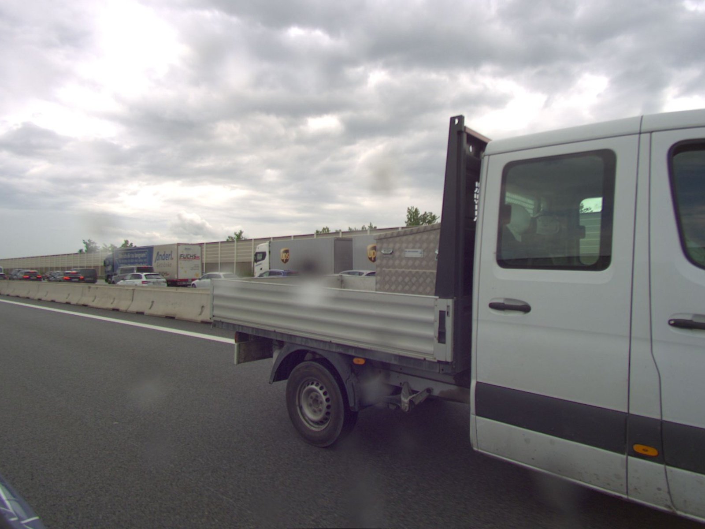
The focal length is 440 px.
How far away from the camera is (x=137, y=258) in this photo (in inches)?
1749

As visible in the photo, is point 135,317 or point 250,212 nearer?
point 250,212

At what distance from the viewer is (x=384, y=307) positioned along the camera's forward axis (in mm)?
3177

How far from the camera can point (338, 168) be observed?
3.48 metres

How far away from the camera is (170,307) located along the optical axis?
43.3 feet

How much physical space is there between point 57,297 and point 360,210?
69.9 ft

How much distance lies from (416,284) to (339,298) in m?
0.72

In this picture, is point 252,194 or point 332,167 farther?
point 252,194

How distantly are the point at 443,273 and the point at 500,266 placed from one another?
369 mm

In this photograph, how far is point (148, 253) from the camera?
42902mm

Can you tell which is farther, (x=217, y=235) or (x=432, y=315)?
(x=217, y=235)

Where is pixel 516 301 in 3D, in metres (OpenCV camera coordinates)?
(0.97, 0.21, 2.63)

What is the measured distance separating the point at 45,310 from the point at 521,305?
19418 mm

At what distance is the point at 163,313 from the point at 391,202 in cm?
1176

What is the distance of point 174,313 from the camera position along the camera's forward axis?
507 inches

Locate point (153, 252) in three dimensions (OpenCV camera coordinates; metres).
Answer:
(-19.22, -1.14, 42.17)

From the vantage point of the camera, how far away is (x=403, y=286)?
3061 millimetres

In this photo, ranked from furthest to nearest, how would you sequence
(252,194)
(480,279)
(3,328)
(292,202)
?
(3,328) > (252,194) > (292,202) > (480,279)

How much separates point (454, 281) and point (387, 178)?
0.85 meters

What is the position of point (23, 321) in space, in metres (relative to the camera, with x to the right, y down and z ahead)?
(-10.07, 1.68, 13.23)

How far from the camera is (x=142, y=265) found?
43.7m

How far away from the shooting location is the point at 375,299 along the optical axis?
3260mm

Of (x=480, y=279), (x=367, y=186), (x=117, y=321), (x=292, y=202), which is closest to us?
(x=480, y=279)
